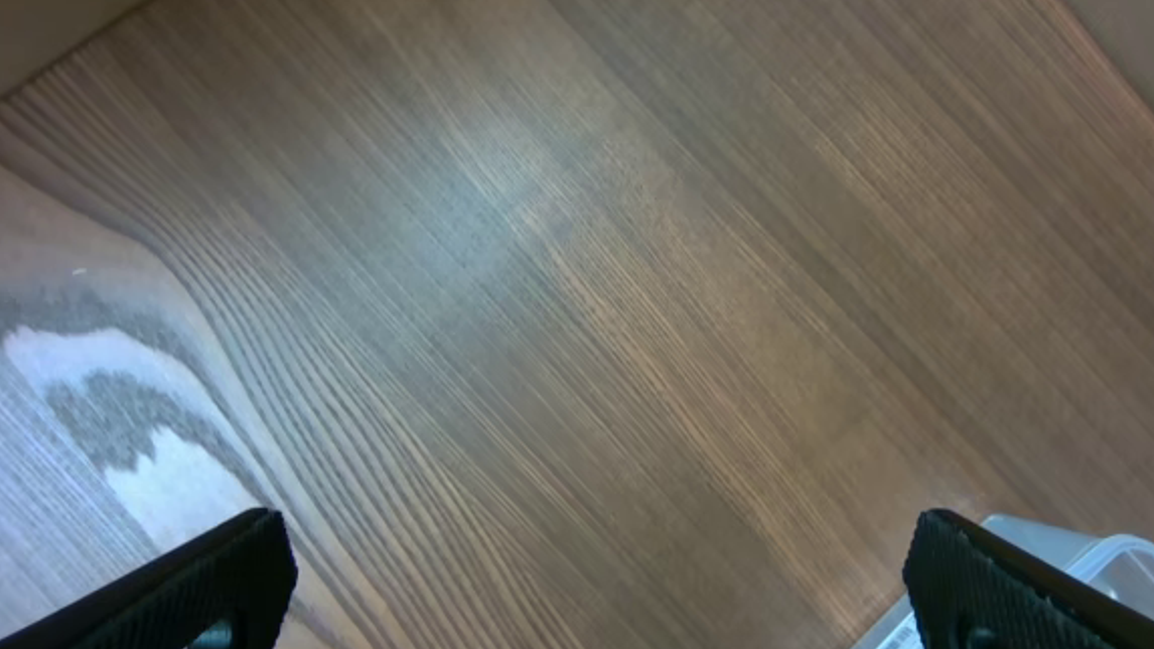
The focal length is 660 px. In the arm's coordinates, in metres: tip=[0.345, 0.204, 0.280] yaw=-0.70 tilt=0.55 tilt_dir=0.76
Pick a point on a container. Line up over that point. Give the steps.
Container: at (1116, 563)
Spot straight below the gripper: (570, 413)
Gap right in the image ≈ 0.264 m
Gap up in the image ≈ -0.065 m
Image right, in the arm's axes = (cos(yaw), sin(yaw)) = (cos(-0.70), sin(-0.70)) = (0.765, -0.644)
Image up, in the arm's axes = (-sin(yaw), cos(yaw)) = (0.644, 0.765)
Move = gap right × image right + gap up × image up = 0.264 × (0.765, -0.644) + (-0.065) × (0.644, 0.765) = (0.160, -0.220) m
New position = tip + move = (0.345, 0.204) + (0.160, -0.220) = (0.505, -0.016) m
Length of the move = √(0.160² + (-0.220)²) = 0.272 m
Already lined up (within 0.02 m)? 0.272 ≥ 0.02, so no
